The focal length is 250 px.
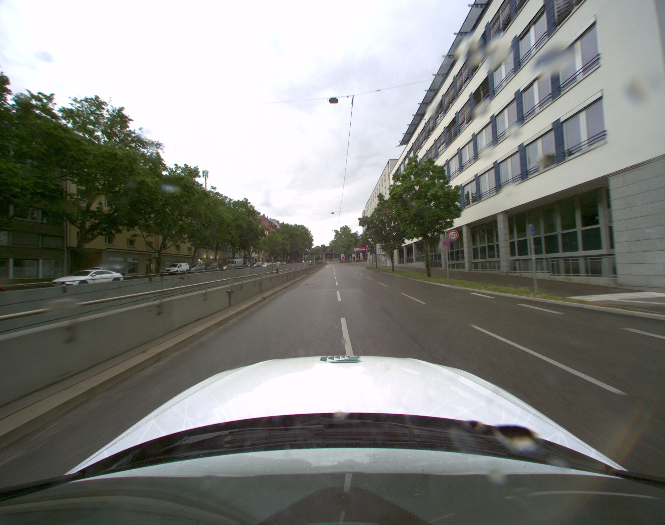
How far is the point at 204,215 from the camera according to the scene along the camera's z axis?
4446cm

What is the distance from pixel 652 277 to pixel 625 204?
3.10m

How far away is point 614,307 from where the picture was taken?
22.7ft

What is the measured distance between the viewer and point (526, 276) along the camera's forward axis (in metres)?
16.1

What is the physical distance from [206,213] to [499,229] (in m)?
43.1

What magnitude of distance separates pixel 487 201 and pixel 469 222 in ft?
10.0

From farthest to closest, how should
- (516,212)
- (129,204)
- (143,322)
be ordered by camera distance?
1. (129,204)
2. (516,212)
3. (143,322)

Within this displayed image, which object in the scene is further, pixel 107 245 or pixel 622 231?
pixel 107 245

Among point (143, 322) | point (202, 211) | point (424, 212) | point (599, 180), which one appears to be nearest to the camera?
point (143, 322)

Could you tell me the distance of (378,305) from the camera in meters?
8.59

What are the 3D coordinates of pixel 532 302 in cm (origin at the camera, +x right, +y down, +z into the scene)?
(688, 137, 843)

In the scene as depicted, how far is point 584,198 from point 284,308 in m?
21.1

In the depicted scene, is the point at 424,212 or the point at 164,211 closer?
the point at 424,212

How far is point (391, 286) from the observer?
14.8m

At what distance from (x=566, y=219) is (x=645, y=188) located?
976 centimetres

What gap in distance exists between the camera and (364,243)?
42.1 m

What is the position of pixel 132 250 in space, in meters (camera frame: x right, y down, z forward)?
(-33.55, -1.96, 42.52)

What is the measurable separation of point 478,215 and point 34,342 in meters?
24.5

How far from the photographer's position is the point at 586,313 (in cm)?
671

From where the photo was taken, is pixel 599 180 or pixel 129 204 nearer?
pixel 599 180

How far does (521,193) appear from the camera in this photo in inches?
631

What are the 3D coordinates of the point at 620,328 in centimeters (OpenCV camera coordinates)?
(620, 140, 525)

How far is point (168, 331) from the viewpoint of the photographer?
203 inches
